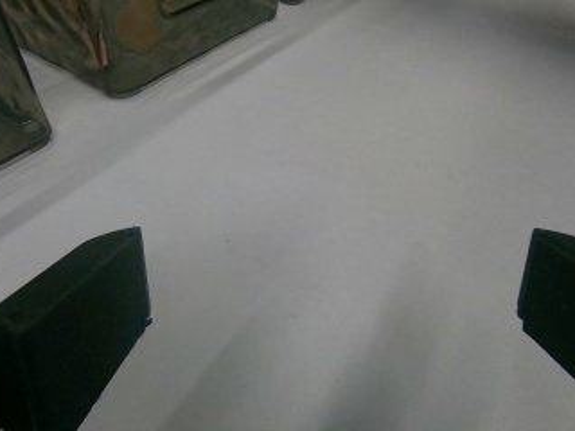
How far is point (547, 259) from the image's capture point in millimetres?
76

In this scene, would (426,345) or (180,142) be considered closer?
(426,345)

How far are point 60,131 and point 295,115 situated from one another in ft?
0.383

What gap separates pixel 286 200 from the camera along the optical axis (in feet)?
0.571

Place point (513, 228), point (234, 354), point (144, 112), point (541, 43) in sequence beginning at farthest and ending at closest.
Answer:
point (541, 43)
point (144, 112)
point (513, 228)
point (234, 354)

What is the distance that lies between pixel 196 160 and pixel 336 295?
0.298ft

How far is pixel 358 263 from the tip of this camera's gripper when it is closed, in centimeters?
4.8

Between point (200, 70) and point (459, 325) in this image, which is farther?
point (200, 70)

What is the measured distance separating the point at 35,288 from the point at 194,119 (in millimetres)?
154

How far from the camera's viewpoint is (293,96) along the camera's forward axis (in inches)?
8.93

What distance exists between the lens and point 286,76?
9.45 inches

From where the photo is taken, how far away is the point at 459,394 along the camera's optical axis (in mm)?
127

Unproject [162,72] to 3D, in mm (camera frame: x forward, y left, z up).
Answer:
(216, 69, 79)

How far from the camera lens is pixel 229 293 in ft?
0.464

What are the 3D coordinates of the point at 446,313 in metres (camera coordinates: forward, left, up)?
(0.147, -0.060, -0.037)

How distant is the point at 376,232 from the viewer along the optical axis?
168 millimetres

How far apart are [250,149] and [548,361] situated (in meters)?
0.152

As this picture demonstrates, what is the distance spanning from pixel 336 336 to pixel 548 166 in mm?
166

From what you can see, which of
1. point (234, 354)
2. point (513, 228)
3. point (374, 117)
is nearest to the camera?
point (234, 354)

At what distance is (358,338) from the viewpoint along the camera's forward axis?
0.136 meters

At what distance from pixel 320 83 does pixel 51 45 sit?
14.8 cm

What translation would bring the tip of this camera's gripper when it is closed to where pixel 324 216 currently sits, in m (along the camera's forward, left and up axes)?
(0.057, -0.004, 0.007)

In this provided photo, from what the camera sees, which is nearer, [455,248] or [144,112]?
[455,248]

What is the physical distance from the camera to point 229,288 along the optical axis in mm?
143

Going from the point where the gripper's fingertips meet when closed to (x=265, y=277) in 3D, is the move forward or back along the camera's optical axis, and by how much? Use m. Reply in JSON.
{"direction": "forward", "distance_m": 0.034}

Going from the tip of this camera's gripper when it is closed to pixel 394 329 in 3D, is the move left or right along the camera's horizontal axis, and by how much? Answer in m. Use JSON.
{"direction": "right", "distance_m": 0.026}

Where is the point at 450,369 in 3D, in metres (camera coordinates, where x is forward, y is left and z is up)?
(0.133, -0.056, -0.053)
